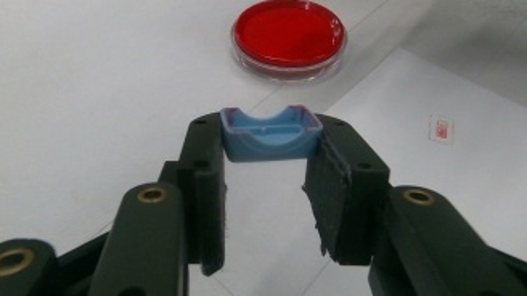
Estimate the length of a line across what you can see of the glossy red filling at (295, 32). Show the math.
Real span ≈ 7.4 cm
Opposite edges: (235, 32), (343, 32)
Span in pixels = 343 - 235 = 108 px
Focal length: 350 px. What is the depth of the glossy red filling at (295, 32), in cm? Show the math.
Depth = focal length · real span / span in pixels = 350 · 7.4 / 108 = 24.0 cm
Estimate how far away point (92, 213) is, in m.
0.178
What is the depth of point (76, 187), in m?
0.187
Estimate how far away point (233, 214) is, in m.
0.177
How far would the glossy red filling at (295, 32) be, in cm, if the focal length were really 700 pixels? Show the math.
Depth = focal length · real span / span in pixels = 700 · 7.4 / 108 = 48.0 cm
